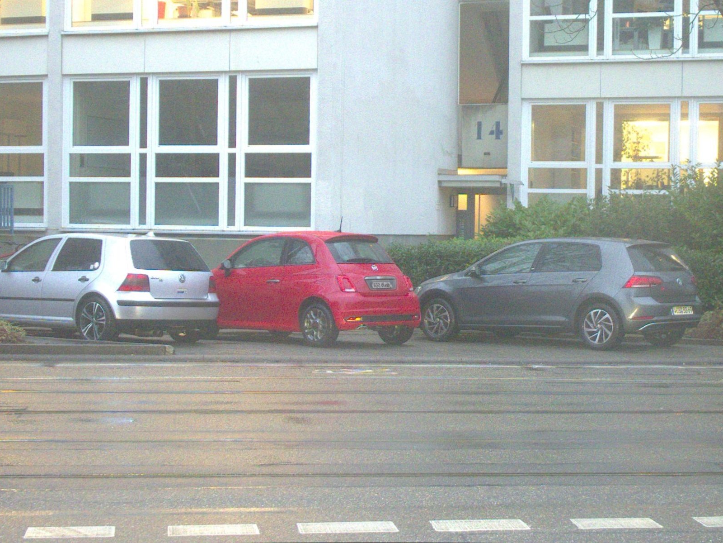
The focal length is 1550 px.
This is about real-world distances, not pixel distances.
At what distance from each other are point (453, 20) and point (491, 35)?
368cm

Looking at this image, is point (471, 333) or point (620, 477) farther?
point (471, 333)

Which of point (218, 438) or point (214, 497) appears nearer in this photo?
point (214, 497)

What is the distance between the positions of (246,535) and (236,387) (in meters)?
6.84

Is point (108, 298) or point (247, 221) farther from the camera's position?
point (247, 221)

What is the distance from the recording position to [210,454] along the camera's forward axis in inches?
410

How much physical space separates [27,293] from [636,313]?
784cm

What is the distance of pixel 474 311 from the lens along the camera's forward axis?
21157 millimetres

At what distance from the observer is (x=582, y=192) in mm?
33243

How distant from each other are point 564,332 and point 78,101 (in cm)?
1287

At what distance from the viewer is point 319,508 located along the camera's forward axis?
8844 mm

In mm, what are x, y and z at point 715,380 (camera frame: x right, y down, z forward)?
(3788, 1155, 16591)

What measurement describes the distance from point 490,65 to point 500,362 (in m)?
20.5

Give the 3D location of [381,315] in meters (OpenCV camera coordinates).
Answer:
(0.25, 0.56, 19.65)

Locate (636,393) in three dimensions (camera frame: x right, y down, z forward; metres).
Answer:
(2.64, 1.16, 14.82)

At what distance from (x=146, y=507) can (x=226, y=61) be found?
20.3m

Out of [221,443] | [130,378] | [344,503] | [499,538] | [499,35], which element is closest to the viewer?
[499,538]

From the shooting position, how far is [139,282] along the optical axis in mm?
18961

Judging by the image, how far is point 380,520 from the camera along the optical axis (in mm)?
8407

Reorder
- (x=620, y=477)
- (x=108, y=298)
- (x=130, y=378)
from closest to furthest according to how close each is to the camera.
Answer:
(x=620, y=477) < (x=130, y=378) < (x=108, y=298)

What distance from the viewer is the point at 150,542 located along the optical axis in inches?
312

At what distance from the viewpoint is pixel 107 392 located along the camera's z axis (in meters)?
14.1

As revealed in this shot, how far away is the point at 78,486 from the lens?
939 centimetres
